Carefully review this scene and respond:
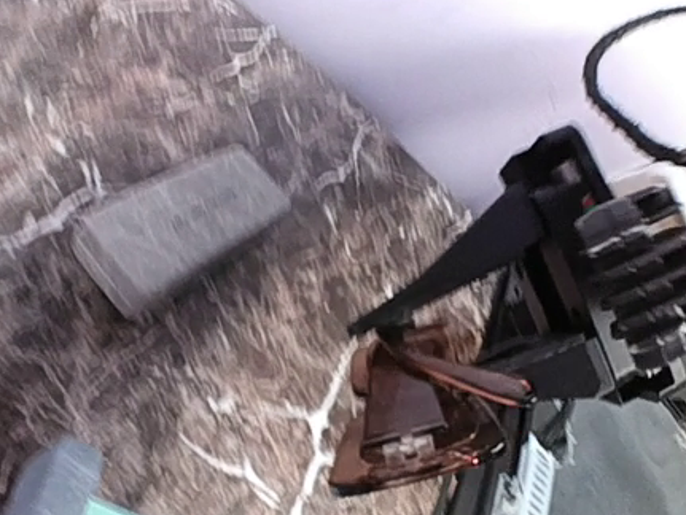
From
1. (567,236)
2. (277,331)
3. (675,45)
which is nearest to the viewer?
(567,236)

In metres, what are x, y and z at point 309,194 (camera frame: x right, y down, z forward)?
(-0.030, -0.057, 0.495)

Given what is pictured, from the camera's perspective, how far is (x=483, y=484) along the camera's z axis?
1.354ft

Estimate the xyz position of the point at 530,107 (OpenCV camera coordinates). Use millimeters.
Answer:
(241, -198, 664)

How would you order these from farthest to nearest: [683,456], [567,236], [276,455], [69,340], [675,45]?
[683,456] → [675,45] → [276,455] → [69,340] → [567,236]

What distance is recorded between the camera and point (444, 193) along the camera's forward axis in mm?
679

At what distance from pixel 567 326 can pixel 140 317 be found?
9.56 inches

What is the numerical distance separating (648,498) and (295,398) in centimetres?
52.3

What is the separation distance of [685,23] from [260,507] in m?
0.67

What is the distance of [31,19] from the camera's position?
1.312 ft

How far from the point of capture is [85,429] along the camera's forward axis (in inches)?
10.02

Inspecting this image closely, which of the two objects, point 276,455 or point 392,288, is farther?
point 392,288

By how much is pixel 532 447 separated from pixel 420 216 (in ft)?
0.90

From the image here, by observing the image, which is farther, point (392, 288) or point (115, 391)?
point (392, 288)

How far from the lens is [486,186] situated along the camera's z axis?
74.0 cm

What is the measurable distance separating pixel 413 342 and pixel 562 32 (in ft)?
1.89

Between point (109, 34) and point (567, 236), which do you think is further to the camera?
point (109, 34)

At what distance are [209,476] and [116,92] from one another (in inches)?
12.29

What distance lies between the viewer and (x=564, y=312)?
0.19m

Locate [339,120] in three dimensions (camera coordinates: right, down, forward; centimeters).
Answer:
(-0.4, -15.8, 61.6)

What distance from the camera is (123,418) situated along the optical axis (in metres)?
0.27

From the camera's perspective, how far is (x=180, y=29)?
0.53 m

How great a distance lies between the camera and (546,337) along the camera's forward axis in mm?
188
